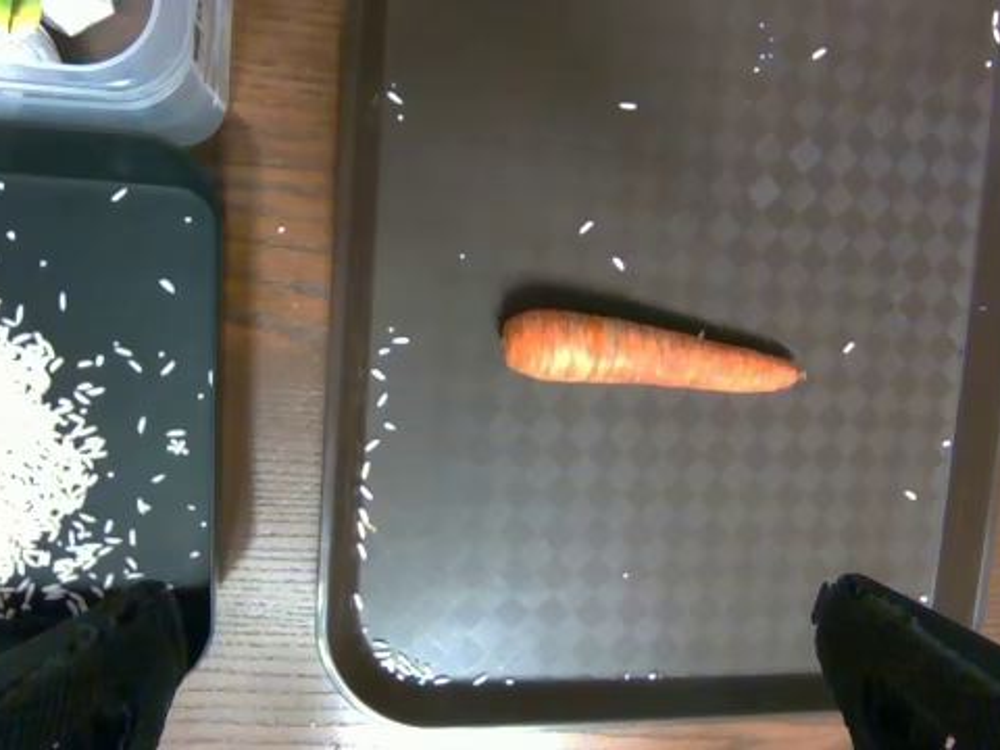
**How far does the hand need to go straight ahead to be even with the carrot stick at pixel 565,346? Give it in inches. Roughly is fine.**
About 7in along the axis.

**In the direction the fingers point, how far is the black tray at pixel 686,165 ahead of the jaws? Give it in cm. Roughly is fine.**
22cm from the fingertips.

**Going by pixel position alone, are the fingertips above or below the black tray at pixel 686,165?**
In the picture, the fingertips are below the black tray at pixel 686,165.

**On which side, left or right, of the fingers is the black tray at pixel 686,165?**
Easy: right.

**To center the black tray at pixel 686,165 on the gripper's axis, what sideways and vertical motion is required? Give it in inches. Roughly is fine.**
Move 3in right and 1in up.

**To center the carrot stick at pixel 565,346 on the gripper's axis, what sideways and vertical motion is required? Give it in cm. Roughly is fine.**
Move the gripper 3cm right and 3cm down.

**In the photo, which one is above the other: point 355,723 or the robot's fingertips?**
In the photo, the robot's fingertips are above point 355,723.

